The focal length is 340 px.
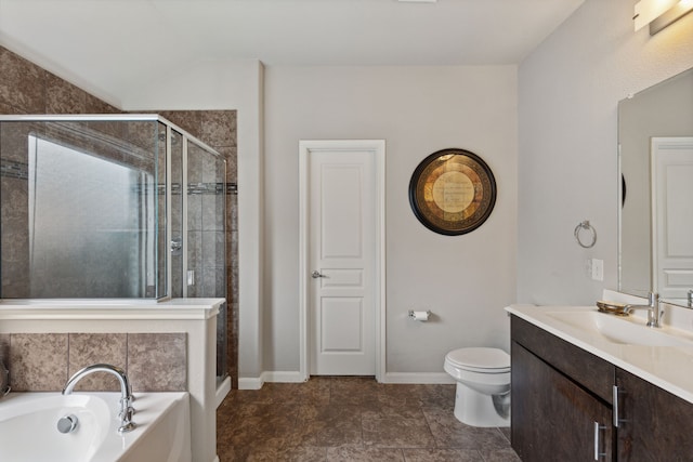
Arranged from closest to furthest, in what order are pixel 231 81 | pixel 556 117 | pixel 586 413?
pixel 586 413, pixel 556 117, pixel 231 81

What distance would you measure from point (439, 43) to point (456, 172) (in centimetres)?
100

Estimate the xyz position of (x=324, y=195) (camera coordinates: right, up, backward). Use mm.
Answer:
(-195, 314, -3000)

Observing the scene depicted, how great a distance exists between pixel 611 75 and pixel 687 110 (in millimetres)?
537

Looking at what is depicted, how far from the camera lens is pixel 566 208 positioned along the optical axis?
2.27 m

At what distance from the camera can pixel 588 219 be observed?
2.06 metres

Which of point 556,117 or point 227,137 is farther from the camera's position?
point 227,137

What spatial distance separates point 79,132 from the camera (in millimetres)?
1952

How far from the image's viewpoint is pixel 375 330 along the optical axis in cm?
301

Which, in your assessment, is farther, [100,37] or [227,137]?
[227,137]

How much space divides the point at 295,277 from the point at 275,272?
0.57 ft

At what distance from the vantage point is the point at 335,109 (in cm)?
292

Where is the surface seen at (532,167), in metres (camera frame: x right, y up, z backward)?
(1.46, 0.50, -2.68)

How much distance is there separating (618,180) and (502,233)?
113 cm

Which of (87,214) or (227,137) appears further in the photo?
(227,137)

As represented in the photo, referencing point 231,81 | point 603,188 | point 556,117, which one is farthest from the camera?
point 231,81

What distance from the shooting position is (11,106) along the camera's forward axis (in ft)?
6.53

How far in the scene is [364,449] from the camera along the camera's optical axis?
2039 millimetres

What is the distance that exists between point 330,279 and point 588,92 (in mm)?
2263

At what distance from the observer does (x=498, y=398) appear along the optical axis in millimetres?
2305

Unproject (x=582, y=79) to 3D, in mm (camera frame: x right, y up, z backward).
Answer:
(1449, 933, -2098)

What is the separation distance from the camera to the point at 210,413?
1.76 metres

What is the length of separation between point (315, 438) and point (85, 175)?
2117 mm
